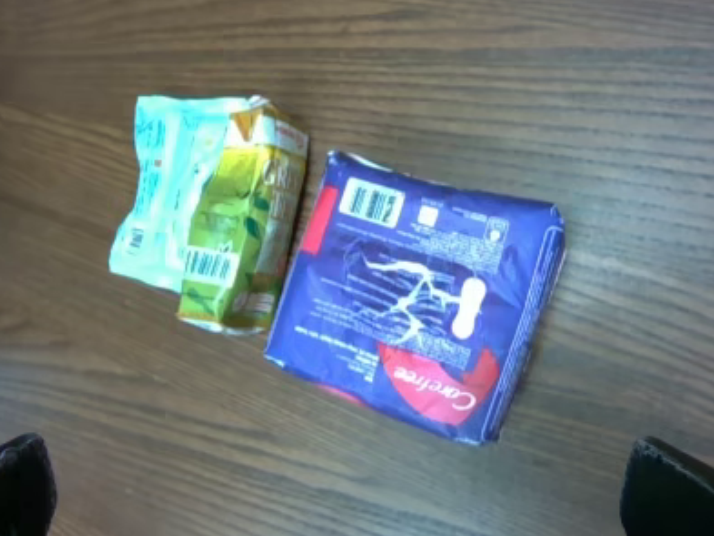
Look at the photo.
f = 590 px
Compare the depth of the surface at [427, 44] and the surface at [429, 255]. Which is farther? The surface at [427, 44].
Is the surface at [585, 335] at less than 170 mm from the camera? No.
Find the depth of the surface at [11, 431]. ~455 mm.
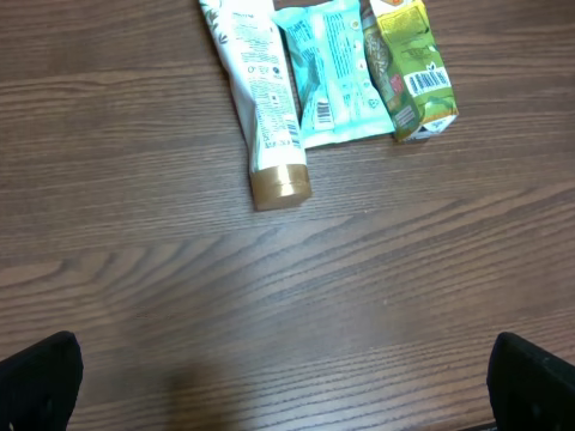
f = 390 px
Compare the depth of the surface at [506, 392] and the surface at [191, 387]. Which is farther? The surface at [191, 387].
Is the surface at [232, 248] at less than 800 mm from the camera? Yes.
Find the depth of the surface at [264, 102]. ~312 mm.
